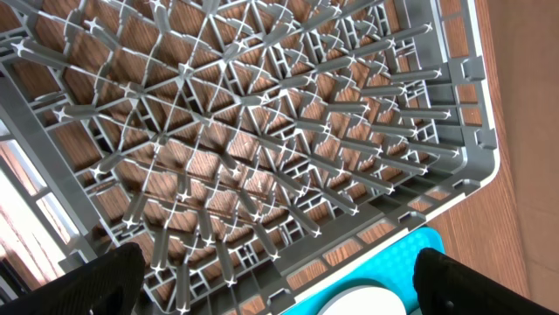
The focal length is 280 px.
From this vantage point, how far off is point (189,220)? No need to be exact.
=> 35 centimetres from the camera.
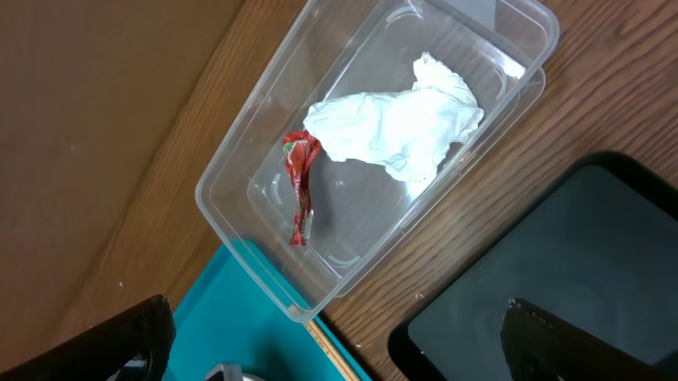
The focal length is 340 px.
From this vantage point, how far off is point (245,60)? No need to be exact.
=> 46 centimetres from the camera.
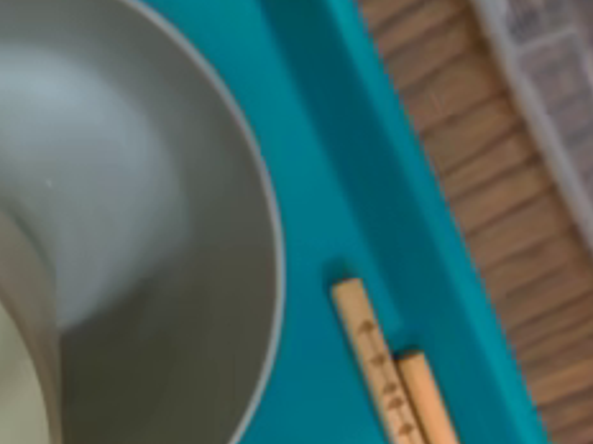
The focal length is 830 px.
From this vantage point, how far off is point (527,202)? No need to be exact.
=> 21 centimetres from the camera.
